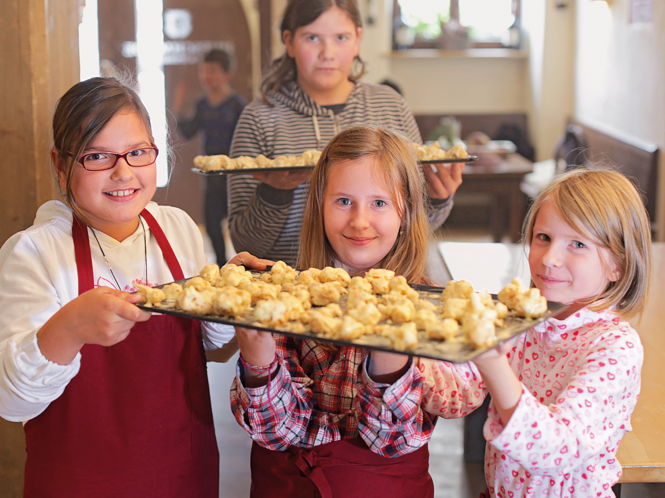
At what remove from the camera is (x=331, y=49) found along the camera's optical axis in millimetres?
1960

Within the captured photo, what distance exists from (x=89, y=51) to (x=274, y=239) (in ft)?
2.68

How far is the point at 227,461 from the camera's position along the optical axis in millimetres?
2711

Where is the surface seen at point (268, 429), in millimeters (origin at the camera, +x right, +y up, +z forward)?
(-112, -319, 1182)

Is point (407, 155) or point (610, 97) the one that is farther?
point (610, 97)

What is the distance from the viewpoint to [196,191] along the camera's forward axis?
636cm

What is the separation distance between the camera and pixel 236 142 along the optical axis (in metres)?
2.04

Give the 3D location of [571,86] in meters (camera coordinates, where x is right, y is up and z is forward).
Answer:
(2.38, 1.62, 6.72)

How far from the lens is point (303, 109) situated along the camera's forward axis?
2.04 meters

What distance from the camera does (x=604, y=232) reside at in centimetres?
121

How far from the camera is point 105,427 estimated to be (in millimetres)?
1267

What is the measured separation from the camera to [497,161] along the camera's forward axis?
4955 millimetres

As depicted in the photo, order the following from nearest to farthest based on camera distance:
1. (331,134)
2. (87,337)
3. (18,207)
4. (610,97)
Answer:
(87,337)
(18,207)
(331,134)
(610,97)

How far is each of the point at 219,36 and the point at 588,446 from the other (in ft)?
19.2

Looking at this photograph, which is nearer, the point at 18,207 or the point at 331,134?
the point at 18,207

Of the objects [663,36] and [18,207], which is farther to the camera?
[663,36]

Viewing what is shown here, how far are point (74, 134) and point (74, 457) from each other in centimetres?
61

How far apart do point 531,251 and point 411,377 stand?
1.18 feet

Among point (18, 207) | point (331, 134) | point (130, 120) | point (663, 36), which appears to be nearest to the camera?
point (130, 120)

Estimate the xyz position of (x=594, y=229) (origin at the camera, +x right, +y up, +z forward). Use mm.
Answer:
(470, 35, 1211)

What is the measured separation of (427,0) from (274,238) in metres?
5.85

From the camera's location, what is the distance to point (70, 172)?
1.25 meters

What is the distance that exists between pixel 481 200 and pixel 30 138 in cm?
554
